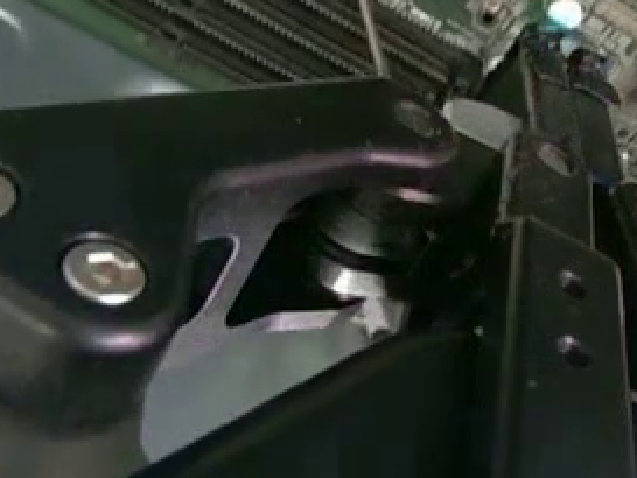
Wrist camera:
[request] What's the camera-distance offset of pixel (318, 227) beyond pixel (577, 320) in inches? Use a full sentence.
[reply] The distance from the camera to pixel (318, 227) minus the distance to pixel (577, 320) comes out to 1.0 inches.
[request] distance camera pixel (201, 103)
Give it in inches. Use a full sentence.
[reply] From the viewpoint of this photo, pixel (201, 103) is 3.8 inches away.
[request] Please determine whether pixel (481, 71) is closer to the camera than pixel (117, 148).
[reply] No
[request] Assess if pixel (603, 145) is at a larger distance from the camera than pixel (61, 283).
[reply] Yes
[request] What distance separates pixel (318, 227) from pixel (61, 283) in inches? Use a full sentence.
[reply] Between pixel (318, 227) and pixel (61, 283), the distance is 1.7 inches.
